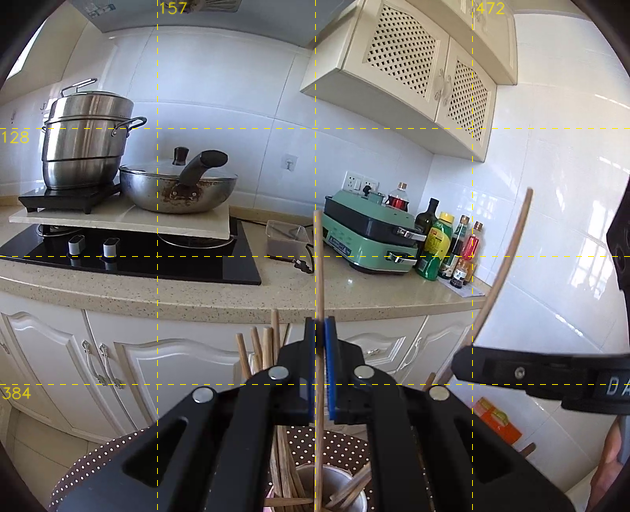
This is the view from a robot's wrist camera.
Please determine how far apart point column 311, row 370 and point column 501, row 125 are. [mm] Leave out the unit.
1206
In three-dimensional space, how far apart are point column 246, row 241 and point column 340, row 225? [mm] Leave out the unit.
276
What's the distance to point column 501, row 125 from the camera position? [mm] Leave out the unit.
699
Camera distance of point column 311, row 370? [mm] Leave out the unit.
82
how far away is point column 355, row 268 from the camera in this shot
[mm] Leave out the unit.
672
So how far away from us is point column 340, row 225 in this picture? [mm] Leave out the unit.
708
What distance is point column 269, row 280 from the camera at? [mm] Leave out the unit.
492
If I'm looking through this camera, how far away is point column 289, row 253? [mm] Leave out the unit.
600
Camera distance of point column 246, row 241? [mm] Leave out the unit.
652
